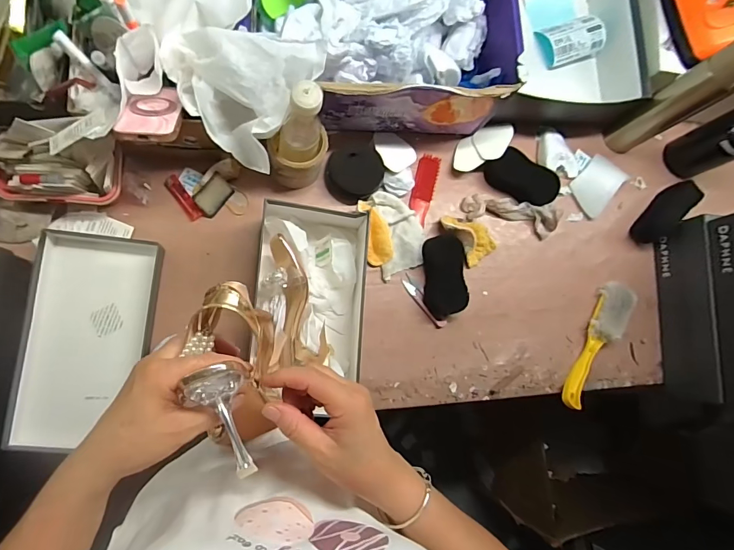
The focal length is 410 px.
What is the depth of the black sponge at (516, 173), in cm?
71.3
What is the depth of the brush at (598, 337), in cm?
69.6
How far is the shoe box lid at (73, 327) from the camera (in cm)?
59.5
